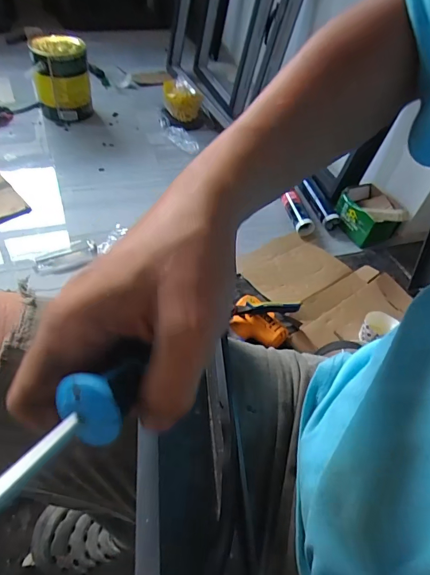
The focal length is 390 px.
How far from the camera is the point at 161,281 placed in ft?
0.515

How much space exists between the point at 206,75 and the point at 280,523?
1720mm

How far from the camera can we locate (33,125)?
4.177 feet

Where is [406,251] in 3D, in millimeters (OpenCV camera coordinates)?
(495, -94, 1015)

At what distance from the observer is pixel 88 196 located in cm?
104.9

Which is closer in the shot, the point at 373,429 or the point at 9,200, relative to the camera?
the point at 373,429

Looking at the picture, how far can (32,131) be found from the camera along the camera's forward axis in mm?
1244

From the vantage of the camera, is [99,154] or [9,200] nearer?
[9,200]

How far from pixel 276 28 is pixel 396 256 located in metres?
0.745

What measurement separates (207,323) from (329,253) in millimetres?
906

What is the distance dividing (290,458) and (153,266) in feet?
0.664

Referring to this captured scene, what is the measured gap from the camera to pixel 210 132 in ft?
4.402

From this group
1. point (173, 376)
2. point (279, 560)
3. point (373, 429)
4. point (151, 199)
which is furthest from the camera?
point (151, 199)

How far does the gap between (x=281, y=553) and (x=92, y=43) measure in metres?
1.811

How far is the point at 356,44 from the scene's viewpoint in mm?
244

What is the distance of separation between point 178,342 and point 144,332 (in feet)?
0.073

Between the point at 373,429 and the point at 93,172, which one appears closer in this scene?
the point at 373,429

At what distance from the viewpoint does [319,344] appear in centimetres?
80.9

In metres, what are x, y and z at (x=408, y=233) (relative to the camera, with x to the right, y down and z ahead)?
(0.522, -0.146, 1.061)

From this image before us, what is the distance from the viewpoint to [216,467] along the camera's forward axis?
247 mm

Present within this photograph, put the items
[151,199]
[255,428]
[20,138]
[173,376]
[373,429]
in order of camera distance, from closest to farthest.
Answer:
[173,376], [373,429], [255,428], [151,199], [20,138]

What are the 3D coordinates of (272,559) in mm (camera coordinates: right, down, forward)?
(37, 177, 256)

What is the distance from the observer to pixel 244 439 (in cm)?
29.2
